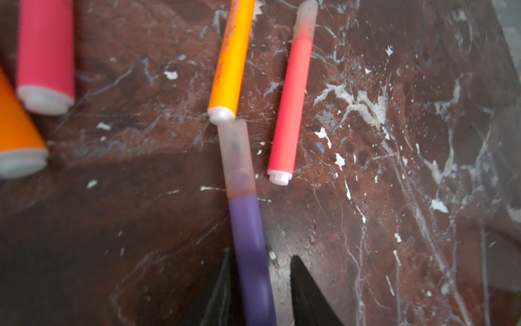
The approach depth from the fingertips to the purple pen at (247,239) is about 6 mm.
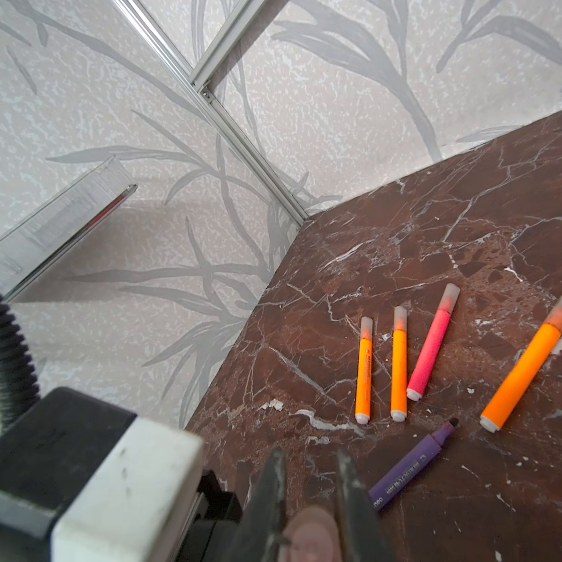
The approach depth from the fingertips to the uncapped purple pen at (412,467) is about 113 mm.
